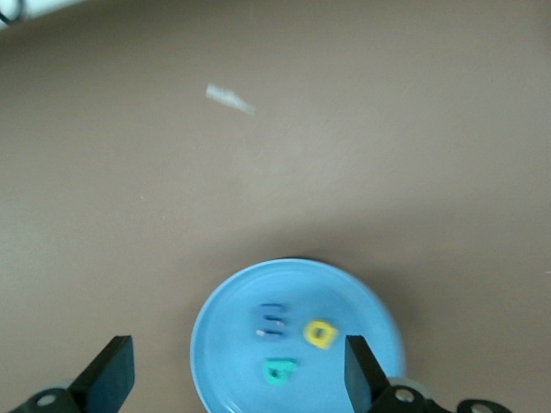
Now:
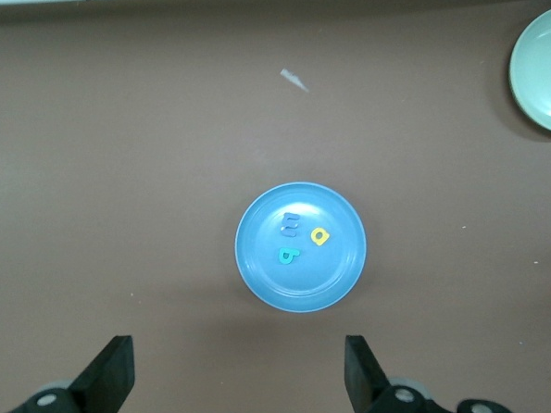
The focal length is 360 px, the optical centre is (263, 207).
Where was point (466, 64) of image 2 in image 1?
out of view
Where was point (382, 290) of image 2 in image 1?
[440, 396]
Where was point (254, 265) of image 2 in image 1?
[227, 395]
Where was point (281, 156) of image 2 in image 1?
[235, 218]
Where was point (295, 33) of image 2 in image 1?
[216, 25]
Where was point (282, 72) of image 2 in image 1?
[209, 90]
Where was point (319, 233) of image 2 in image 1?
[319, 330]
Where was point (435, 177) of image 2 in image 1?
[490, 200]
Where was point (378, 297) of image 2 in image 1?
hidden
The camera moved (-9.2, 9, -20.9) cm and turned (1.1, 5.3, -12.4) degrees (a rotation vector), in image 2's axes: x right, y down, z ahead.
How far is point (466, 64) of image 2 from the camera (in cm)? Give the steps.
Same point in image 1: out of view, so can't triangulate
Depth by eye: about 56.0 cm
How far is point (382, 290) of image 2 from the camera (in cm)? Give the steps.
Same point in image 1: (440, 396)
Lens distortion: small
Corrected for the turn = (440, 396) rotated by (-1.1, -5.3, 12.4) degrees = (359, 428)
Parallax in y = 428 - 290 = 138 px
Pixels from centre = 428 - 207 = 221 px
Depth = (focal length * move down - pixels from centre * move ahead) / parallax = (360 * 9 - 221 * (-20.9)) / 138 = (3240 - (-4618.9)) / 138 = 7858.9 / 138 = 56.9 cm
